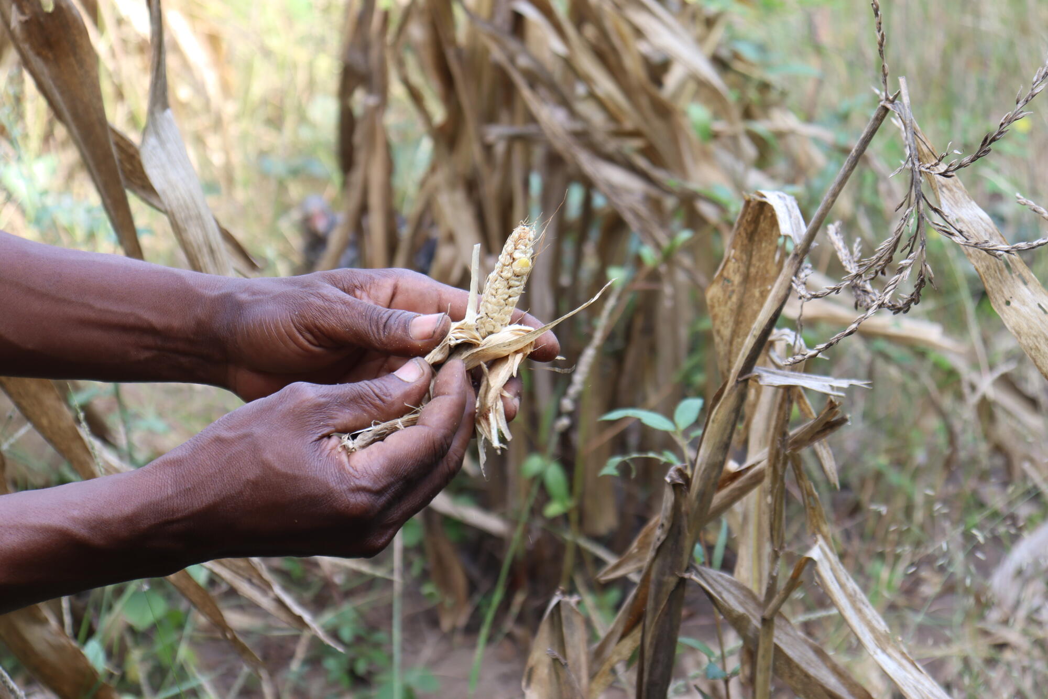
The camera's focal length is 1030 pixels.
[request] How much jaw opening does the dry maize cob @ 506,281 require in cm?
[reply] 2.0cm
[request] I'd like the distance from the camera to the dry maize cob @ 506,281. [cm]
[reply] 57.2cm
